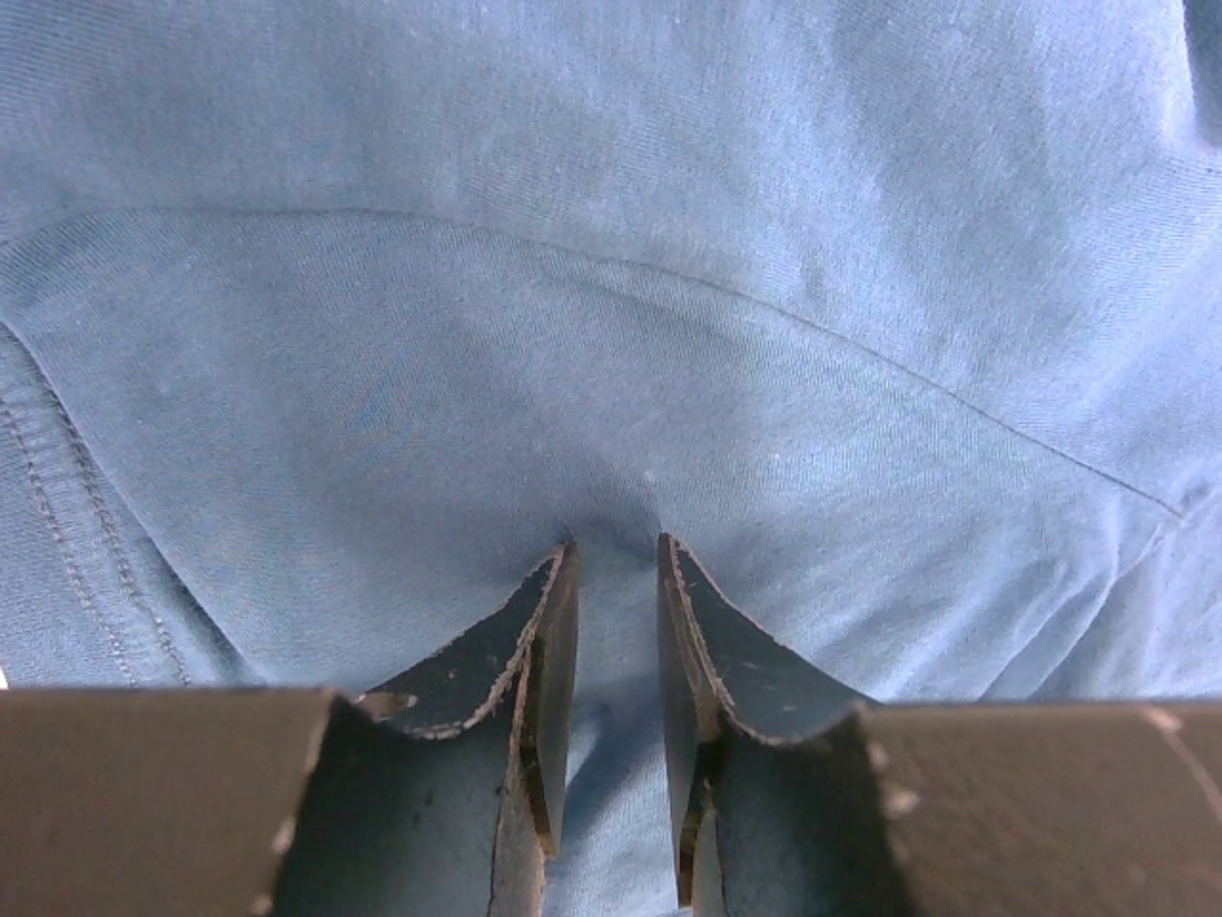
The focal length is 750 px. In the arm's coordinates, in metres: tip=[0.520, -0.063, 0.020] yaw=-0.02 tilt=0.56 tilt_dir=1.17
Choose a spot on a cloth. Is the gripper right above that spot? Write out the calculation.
Cloth: pixel (392, 297)
Where the gripper would land: (613, 555)
Offset right in the picture ≈ -0.037 m
Offset up in the picture ≈ 0.053 m
Picture right, in the arm's axes = (cos(yaw), sin(yaw)) = (cos(-0.02), sin(-0.02)) = (1.000, -0.020)
Picture up, in the arm's axes = (-sin(yaw), cos(yaw)) = (0.020, 1.000)
Move = offset right · picture right + offset up · picture up = -0.037 · (1.000, -0.020) + 0.053 · (0.020, 1.000) = (-0.036, 0.054) m
New position = tip + move = (0.520, -0.063) + (-0.036, 0.054) = (0.484, -0.009) m
Distance to move = √((-0.036)² + 0.054²) = 0.065 m
Lined up (within 0.02 m)? 0.065 ≥ 0.02, so no
